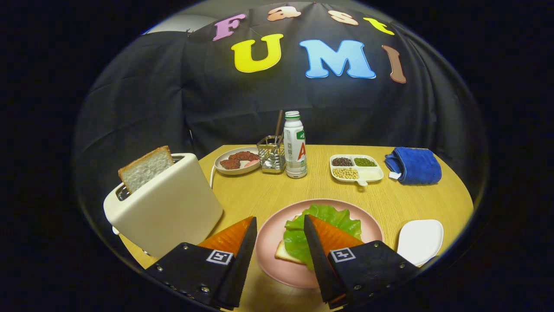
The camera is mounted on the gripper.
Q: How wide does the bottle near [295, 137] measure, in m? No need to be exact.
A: Best guess: 0.06 m.
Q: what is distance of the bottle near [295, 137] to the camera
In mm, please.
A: The depth is 360 mm.
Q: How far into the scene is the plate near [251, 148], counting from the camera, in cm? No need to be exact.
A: It's roughly 62 cm from the lens.
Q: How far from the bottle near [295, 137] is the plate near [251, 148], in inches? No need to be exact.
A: Close to 12 in.
